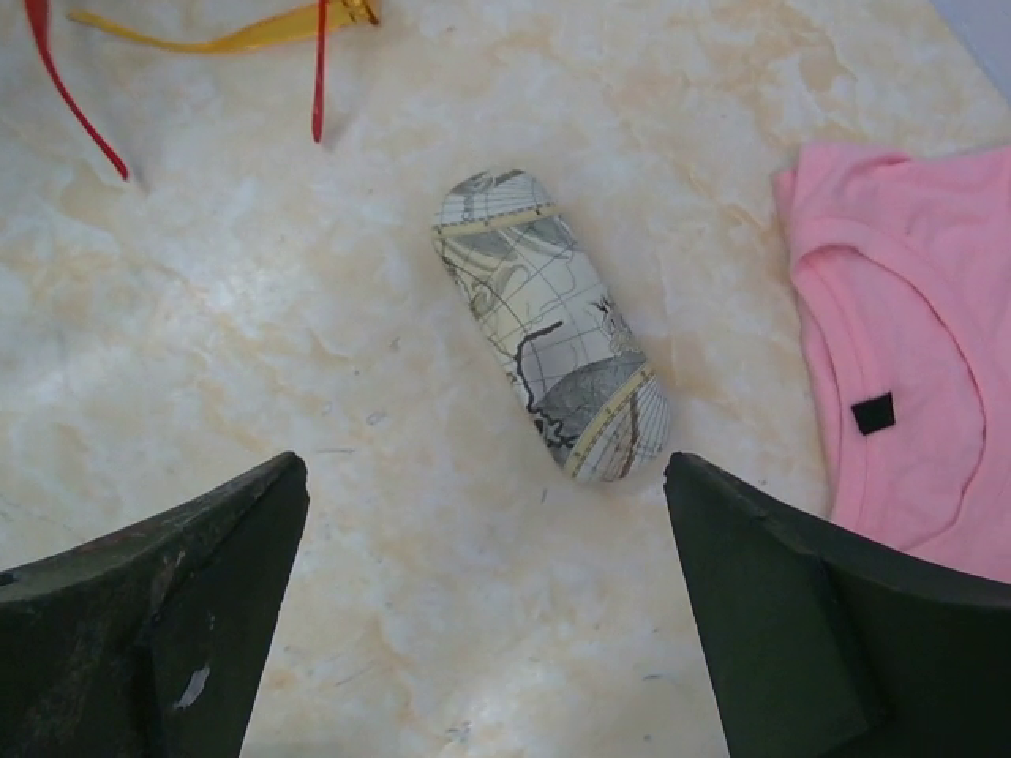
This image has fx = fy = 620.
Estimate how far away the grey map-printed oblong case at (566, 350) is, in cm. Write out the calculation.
Actual size: about 15.6 cm
Opposite edges: (469, 178), (634, 470)
Size in pixels = sqrt((634 - 469)^2 + (470 - 178)^2) = 335 px
Distance = focal length * actual size / size in pixels = 620 * 15.6 / 335 = 28.9 cm
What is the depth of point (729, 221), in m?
0.329
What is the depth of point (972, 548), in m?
0.288
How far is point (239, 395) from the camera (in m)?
0.305
